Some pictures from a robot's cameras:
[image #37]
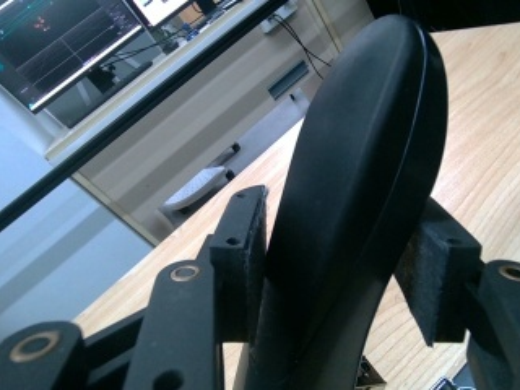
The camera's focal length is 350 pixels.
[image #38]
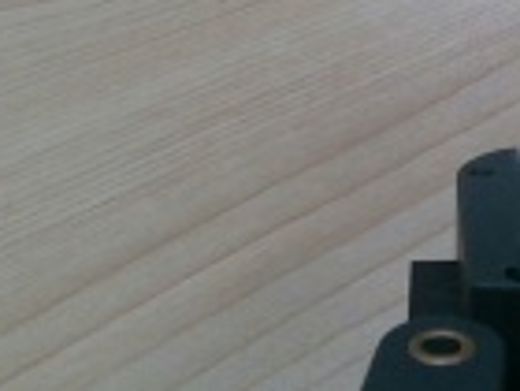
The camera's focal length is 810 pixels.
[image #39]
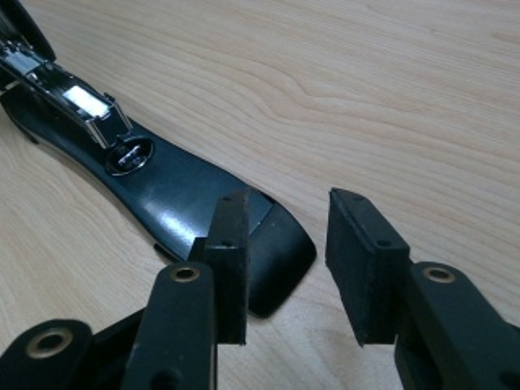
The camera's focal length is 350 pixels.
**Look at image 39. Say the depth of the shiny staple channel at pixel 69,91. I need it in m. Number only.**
0.18

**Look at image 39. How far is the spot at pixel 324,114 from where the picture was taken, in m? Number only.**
0.21

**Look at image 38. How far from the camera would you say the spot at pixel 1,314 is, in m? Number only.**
0.18

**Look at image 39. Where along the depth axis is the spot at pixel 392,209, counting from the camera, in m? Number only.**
0.16

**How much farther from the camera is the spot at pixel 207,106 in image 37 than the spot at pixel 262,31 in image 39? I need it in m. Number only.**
1.26

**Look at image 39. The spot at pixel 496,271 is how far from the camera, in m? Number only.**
0.14

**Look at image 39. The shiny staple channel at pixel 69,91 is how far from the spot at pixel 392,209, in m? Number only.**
0.17

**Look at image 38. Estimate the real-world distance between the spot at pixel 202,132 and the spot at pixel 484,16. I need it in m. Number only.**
0.08

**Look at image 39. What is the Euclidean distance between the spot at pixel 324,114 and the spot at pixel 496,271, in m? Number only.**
0.12

